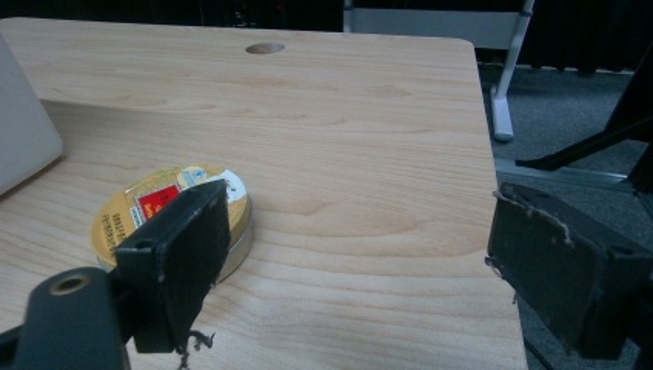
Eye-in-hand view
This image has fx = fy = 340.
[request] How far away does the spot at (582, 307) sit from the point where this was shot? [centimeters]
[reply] 6.3 cm
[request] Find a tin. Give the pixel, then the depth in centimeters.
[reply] (147, 204), 16.0 cm
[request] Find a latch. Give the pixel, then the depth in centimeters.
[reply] Not found
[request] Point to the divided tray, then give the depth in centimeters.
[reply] Can't see any divided tray
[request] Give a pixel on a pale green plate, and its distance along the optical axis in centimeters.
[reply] Not found
